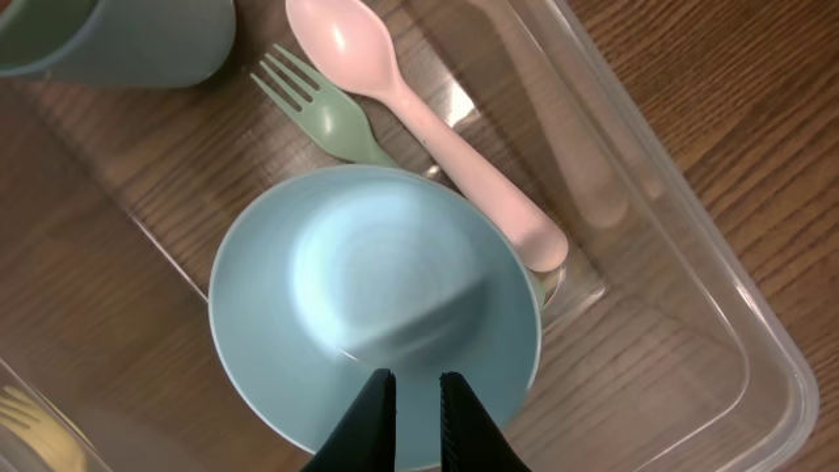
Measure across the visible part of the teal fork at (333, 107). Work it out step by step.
Actual size ≈ 2.4 cm
Edges: (308, 133), (347, 94)
Apparent size = √((347 - 308)² + (133 - 94)²) = 55 px
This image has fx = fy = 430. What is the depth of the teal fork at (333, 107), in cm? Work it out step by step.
Distance from the camera = focal length · actual size / apparent size = 430 · 2.4 / 55 = 18.8 cm
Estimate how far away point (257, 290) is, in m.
0.171
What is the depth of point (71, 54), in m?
0.106
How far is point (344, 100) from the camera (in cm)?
18.3
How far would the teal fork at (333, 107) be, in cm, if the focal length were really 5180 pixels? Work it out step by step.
Distance from the camera = focal length · actual size / apparent size = 5180 · 2.4 / 55 = 226.0 cm
